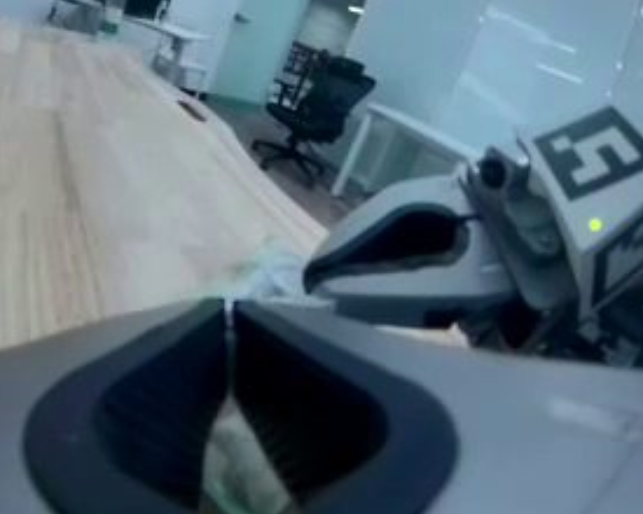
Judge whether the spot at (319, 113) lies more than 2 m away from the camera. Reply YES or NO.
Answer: YES
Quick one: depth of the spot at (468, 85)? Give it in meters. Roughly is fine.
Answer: Approximately 2.69 m.
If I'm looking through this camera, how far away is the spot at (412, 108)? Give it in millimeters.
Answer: Somewhere near 3013 mm.
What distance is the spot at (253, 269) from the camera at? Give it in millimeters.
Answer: The camera is 221 mm from the spot at (253, 269).
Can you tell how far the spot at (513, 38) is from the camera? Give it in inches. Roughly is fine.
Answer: It's about 94 in away.
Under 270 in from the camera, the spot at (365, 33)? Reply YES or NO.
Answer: YES
